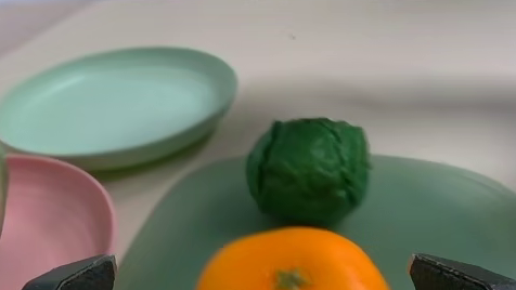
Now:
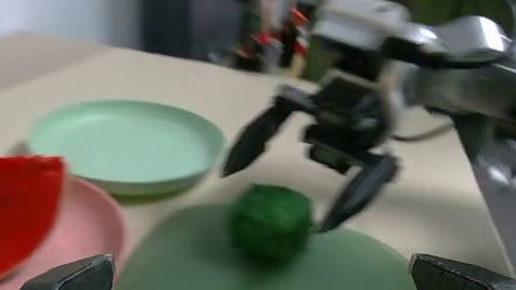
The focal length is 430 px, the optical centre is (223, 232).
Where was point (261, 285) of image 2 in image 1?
hidden
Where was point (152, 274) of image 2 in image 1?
[158, 269]
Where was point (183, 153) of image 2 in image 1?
[186, 100]
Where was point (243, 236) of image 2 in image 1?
[272, 197]
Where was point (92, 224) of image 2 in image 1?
[77, 213]
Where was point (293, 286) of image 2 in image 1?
hidden
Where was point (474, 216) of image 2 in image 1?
out of view
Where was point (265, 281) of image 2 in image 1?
hidden
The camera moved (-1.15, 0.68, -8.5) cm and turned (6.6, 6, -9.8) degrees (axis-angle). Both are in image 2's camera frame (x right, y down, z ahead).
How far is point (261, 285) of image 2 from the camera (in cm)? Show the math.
Same point in image 1: hidden, so can't triangulate
Estimated depth ≈ 29.5 cm
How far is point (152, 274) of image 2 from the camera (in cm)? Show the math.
Same point in image 1: (158, 269)
Lens distortion: small
With the camera's turn undone = (158, 269) rotated by (-6.6, -6, 9.8) degrees = (100, 305)
Disparity in x = 100 - 152 = -52 px
Pixels from centre = 100 - 223 = -123 px
Depth = (focal length × move right - pixels from centre × move ahead) / disparity = (430 × (-1.15) - (-123) × (-8.5)) / (-52) = (-494.5 - 1045.5) / (-52) = -1540 / (-52) = 29.6 cm
